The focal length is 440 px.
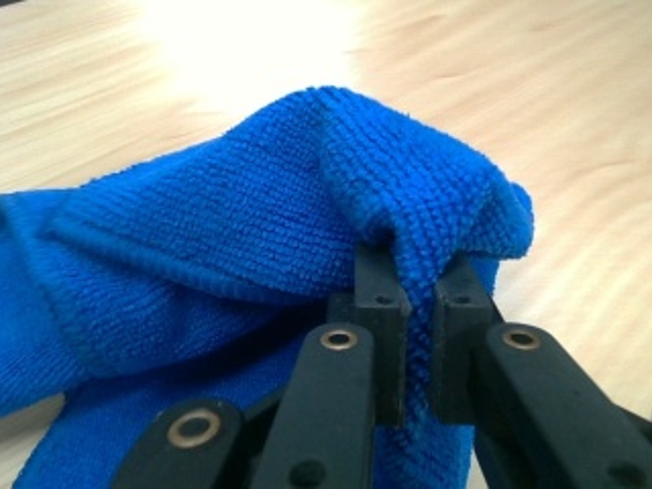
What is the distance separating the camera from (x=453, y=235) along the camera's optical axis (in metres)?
0.09

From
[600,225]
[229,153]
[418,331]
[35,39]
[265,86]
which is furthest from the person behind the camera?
[35,39]

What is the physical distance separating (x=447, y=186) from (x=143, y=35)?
0.860ft

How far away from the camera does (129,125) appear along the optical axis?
23.0 cm

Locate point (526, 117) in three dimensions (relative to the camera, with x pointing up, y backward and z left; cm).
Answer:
(6.9, -23.0, -10.8)

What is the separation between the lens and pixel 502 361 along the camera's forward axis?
63mm

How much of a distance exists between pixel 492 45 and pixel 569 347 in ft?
0.67

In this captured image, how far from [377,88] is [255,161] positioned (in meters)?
0.16

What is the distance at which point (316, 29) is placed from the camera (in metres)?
0.29

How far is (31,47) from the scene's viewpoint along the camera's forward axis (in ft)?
0.90

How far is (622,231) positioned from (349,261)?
14.7 cm

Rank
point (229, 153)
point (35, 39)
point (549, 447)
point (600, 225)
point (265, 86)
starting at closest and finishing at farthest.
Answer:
1. point (549, 447)
2. point (229, 153)
3. point (600, 225)
4. point (265, 86)
5. point (35, 39)

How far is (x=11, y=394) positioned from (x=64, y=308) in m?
0.03

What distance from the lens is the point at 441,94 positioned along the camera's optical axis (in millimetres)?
242

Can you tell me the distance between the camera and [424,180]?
93 millimetres

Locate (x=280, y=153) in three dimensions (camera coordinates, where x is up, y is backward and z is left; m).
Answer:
(0.022, -0.108, 0.011)

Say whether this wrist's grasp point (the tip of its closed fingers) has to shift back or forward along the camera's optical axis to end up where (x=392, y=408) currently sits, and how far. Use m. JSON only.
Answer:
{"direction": "back", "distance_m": 0.034}

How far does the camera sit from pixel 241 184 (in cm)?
10.6

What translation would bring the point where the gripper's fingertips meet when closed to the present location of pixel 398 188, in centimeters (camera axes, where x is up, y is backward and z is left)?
(1.9, 2.0, 0.3)

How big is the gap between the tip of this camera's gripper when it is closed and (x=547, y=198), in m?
0.12

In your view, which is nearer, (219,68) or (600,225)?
(600,225)

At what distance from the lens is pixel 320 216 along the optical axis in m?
0.10

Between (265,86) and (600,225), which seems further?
(265,86)

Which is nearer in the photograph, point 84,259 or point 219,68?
point 84,259

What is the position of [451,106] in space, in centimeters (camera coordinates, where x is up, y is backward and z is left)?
(7.5, -23.6, -6.8)

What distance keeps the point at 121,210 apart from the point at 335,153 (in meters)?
0.05

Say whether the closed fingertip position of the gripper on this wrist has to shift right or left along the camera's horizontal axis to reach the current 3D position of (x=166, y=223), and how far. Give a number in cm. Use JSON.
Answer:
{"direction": "left", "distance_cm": 5.5}
